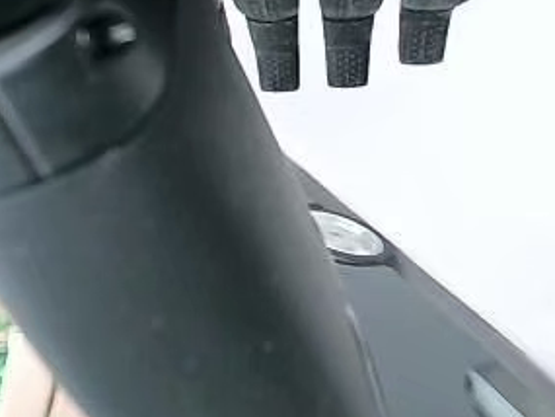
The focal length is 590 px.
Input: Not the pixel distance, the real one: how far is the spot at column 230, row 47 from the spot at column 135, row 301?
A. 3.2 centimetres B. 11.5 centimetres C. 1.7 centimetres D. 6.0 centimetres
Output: A
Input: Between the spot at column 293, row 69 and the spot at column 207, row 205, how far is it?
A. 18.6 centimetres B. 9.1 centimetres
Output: B
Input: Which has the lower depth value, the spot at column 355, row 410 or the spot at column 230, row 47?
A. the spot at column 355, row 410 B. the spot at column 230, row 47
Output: B
